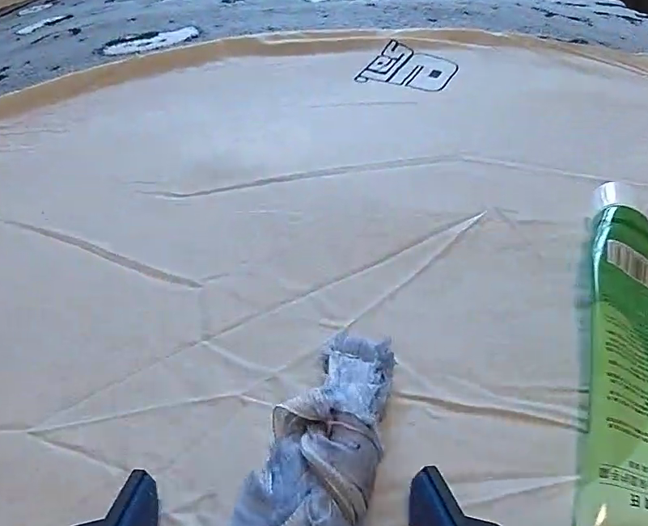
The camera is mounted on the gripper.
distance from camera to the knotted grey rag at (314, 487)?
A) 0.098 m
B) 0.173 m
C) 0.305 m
A

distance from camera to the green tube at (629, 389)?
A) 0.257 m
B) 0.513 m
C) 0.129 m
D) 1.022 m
C

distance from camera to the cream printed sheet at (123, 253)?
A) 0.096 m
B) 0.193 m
B

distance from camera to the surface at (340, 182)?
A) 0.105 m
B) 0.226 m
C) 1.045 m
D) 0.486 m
B

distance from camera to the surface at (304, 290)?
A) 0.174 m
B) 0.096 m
A

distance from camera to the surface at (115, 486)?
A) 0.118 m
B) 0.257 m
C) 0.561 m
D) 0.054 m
A

